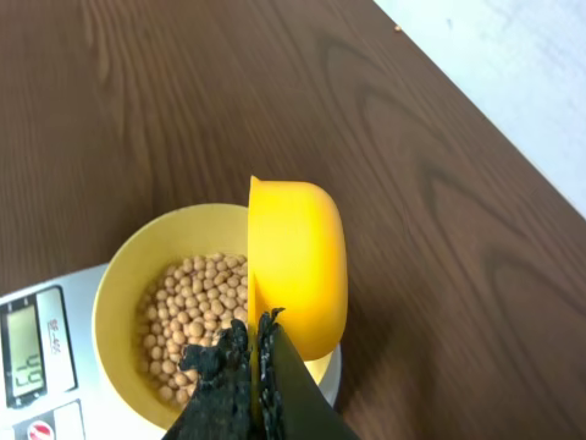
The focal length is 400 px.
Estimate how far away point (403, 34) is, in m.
0.47
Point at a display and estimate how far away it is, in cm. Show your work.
Pixel: (21, 319)
Endpoints: (20, 309), (28, 392)
Size in the image = sqrt((28 - 20)**2 + (392 - 309)**2) = 83 px
True size ~ 5.1 cm
Distance from the camera = focal length * true size / size in the image = 400 * 5.1 / 83 = 24.6 cm
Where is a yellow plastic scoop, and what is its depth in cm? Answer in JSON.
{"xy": [296, 230], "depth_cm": 12.0}
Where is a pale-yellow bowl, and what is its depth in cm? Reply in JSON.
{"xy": [203, 230], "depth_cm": 23.5}
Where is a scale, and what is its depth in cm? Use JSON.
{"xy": [45, 397], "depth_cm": 22.7}
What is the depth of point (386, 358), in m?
0.27
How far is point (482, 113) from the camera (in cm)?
40.5
